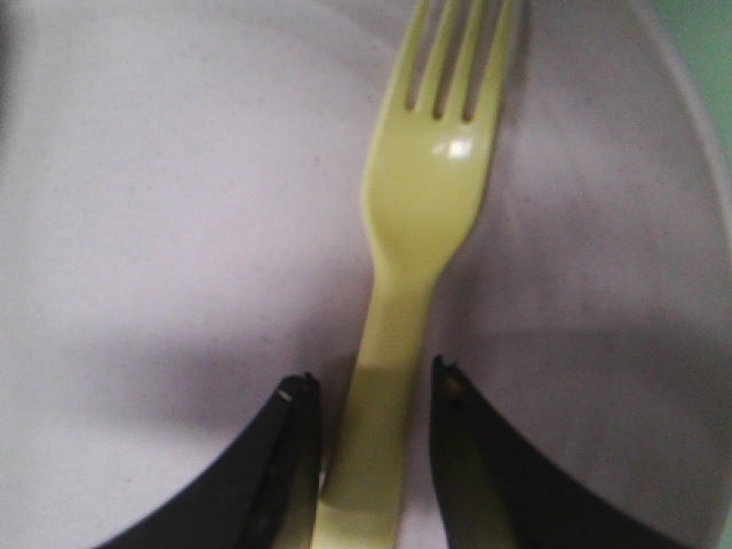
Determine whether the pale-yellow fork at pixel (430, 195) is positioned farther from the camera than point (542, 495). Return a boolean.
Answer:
True
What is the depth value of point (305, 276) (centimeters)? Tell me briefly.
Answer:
Somewhere near 13.1 centimetres.
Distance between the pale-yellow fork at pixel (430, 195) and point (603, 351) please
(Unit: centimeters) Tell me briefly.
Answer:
Looks like 5.0 centimetres.
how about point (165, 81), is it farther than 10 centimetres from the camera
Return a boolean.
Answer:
True
